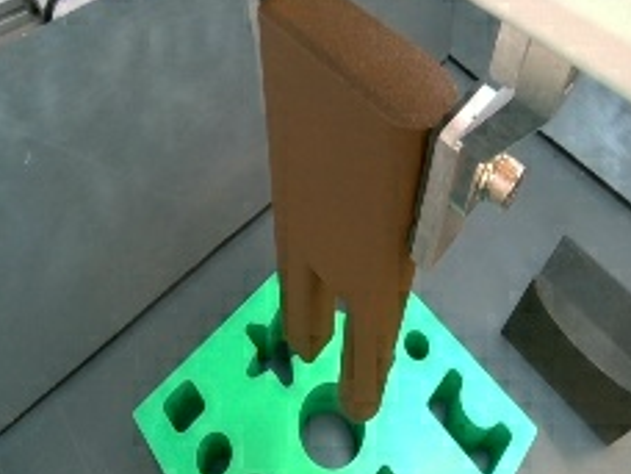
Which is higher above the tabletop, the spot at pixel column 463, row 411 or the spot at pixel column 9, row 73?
spot at pixel column 9, row 73
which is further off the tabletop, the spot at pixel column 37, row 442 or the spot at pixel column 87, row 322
spot at pixel column 87, row 322
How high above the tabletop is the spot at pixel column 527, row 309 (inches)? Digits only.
1.8
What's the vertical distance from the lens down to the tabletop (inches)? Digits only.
15.5
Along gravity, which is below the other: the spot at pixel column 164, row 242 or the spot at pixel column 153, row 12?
spot at pixel column 164, row 242
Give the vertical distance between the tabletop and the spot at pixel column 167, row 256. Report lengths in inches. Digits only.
0.8
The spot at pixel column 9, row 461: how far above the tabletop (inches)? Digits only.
0.0
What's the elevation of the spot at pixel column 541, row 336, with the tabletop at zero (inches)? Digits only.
1.3
